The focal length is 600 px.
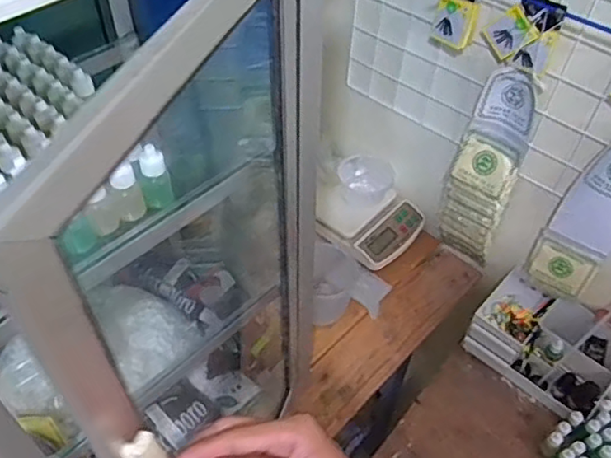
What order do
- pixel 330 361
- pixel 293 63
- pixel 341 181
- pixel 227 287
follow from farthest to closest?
1. pixel 341 181
2. pixel 330 361
3. pixel 227 287
4. pixel 293 63

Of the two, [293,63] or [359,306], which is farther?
[359,306]

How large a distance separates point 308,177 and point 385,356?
1.440 feet

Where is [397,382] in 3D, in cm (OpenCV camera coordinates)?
(18.5, 30.8, 118.2)

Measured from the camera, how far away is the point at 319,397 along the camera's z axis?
0.868 m

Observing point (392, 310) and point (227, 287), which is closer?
point (227, 287)

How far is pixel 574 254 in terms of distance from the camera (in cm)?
89.0

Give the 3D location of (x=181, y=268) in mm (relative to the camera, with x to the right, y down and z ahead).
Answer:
(-168, 54, 814)

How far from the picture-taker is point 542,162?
850mm

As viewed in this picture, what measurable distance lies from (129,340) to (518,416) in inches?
23.99

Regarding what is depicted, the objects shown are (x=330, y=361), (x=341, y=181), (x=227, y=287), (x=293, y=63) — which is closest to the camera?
(x=293, y=63)

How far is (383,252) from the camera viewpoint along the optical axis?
100.7 cm

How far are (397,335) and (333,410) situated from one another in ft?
0.536

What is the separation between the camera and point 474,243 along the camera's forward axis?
1.004 m

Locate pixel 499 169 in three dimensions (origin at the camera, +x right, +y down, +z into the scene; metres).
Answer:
(0.290, -0.088, 0.883)

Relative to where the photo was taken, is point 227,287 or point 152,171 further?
point 227,287

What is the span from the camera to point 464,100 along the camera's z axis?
0.877 meters

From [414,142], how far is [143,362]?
55.6 cm

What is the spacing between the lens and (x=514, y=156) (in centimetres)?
86.6

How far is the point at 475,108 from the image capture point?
865mm

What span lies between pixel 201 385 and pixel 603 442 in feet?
1.946

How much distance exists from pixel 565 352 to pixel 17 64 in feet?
2.904

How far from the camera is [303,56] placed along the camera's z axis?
45.9cm
